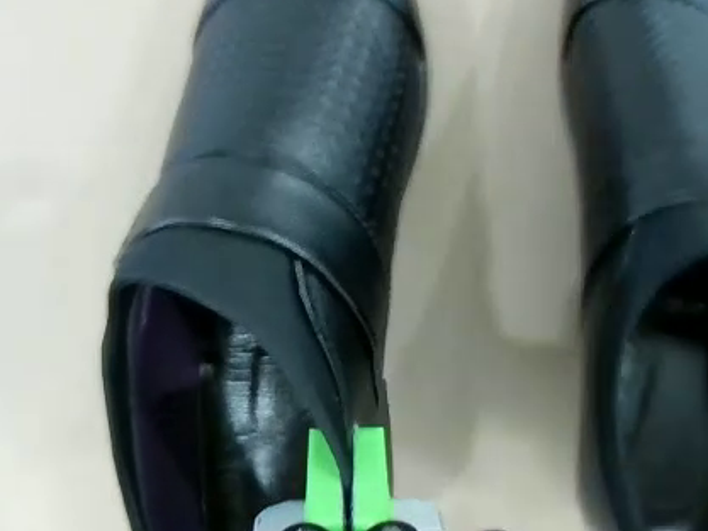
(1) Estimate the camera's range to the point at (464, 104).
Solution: Somewhere near 25.0 centimeters.
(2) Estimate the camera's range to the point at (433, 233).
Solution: Somewhere near 25.5 centimeters.
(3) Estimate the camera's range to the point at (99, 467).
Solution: Somewhere near 29.9 centimeters.
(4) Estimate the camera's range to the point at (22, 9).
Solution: Somewhere near 29.9 centimeters.
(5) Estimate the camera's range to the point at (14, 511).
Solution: Somewhere near 31.7 centimeters.
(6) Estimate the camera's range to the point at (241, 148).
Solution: Somewhere near 15.2 centimeters.
